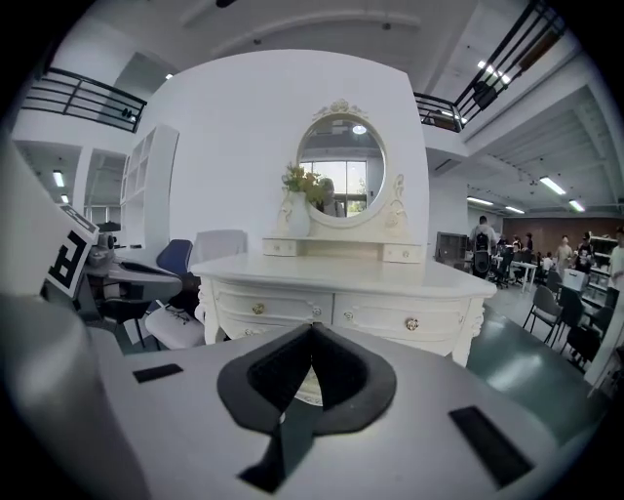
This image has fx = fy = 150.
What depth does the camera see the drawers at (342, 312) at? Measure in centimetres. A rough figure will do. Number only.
36
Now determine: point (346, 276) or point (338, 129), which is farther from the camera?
point (338, 129)
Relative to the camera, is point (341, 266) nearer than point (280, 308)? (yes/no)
no
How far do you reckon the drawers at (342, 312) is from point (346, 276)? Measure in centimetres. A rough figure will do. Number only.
9
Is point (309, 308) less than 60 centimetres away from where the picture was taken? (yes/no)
yes
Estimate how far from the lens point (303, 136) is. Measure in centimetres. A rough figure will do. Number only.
66
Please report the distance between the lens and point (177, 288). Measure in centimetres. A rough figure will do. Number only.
16
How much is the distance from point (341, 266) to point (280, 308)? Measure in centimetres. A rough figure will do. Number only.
24
